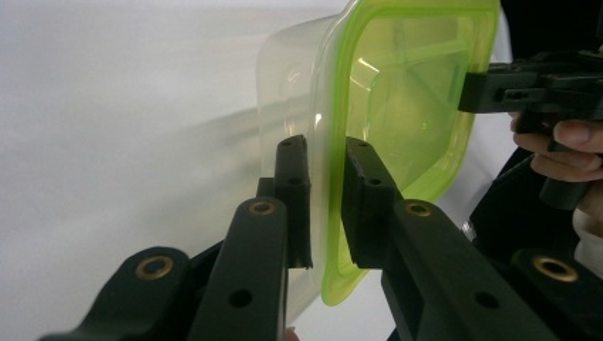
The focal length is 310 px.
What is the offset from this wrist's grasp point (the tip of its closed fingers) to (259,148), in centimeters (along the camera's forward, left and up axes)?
(5.6, 2.7, 0.7)

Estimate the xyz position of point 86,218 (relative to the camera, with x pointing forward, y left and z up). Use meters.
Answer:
(0.107, 0.076, -0.017)

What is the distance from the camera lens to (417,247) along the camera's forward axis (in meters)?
0.062

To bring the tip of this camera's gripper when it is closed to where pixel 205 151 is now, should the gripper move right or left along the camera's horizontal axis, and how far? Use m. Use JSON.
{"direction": "left", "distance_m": 0.049}

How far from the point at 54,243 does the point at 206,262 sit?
0.067 meters

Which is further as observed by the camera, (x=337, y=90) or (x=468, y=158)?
(x=468, y=158)

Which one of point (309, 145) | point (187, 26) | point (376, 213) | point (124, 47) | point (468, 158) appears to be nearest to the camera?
point (376, 213)

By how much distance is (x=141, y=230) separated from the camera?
11.8 cm

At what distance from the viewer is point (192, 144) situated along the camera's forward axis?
5.51 inches

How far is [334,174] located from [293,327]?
3.51 inches

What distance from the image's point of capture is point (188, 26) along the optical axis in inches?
6.07

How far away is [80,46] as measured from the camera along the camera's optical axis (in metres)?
0.120

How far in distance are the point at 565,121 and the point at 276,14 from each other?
0.633ft

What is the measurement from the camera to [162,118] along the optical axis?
5.28 inches

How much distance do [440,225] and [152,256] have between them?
0.203ft

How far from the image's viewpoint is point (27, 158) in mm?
101

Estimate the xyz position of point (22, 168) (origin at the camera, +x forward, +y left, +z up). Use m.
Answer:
(0.100, 0.091, 0.001)

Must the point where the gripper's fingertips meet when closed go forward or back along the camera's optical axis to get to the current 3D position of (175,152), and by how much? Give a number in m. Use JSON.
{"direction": "forward", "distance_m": 0.026}

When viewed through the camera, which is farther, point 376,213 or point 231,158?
point 231,158

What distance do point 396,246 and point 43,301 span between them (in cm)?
10.7

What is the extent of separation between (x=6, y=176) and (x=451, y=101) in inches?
8.55

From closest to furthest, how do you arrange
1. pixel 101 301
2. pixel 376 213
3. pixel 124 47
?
pixel 101 301 < pixel 376 213 < pixel 124 47

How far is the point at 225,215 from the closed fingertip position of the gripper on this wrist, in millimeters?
58

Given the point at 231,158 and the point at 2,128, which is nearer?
the point at 2,128

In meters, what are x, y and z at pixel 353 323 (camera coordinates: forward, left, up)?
(0.173, -0.029, -0.086)

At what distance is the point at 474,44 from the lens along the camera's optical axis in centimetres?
17.9

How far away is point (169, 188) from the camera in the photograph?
128 millimetres
